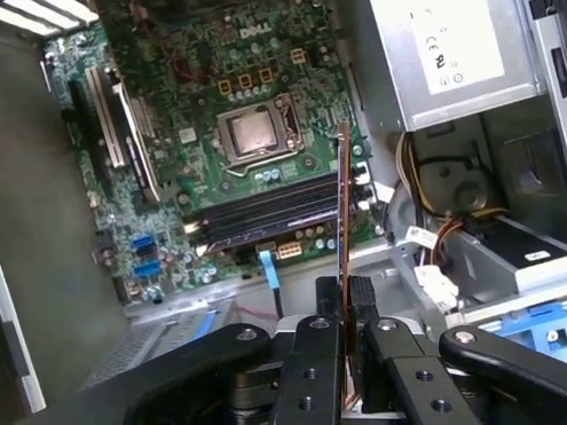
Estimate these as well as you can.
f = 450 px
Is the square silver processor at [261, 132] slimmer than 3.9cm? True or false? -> False.
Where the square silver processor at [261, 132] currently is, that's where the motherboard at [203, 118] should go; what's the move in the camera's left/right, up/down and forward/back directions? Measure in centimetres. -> 5.1cm right; 1.2cm down; 0.5cm back.
